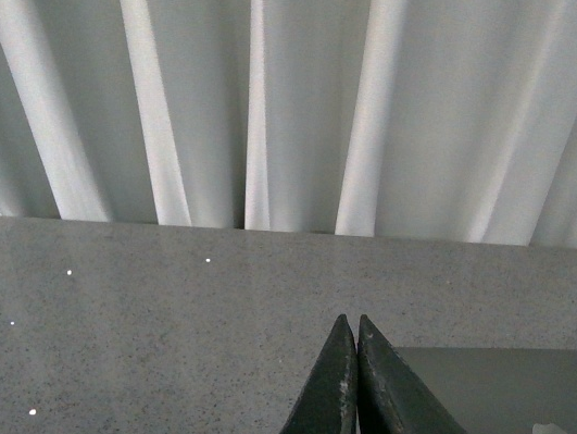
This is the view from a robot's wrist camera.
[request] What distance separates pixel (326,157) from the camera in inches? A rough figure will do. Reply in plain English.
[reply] Roughly 24 inches.
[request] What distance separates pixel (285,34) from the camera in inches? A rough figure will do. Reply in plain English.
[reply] Roughly 19 inches.
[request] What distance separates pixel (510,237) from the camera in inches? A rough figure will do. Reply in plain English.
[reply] Roughly 24 inches.
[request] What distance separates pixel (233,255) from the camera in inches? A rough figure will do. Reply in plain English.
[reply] Roughly 23 inches.
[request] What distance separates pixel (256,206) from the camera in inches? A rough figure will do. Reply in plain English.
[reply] Roughly 24 inches.
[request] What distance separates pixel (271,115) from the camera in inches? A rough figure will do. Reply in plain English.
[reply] Roughly 21 inches.
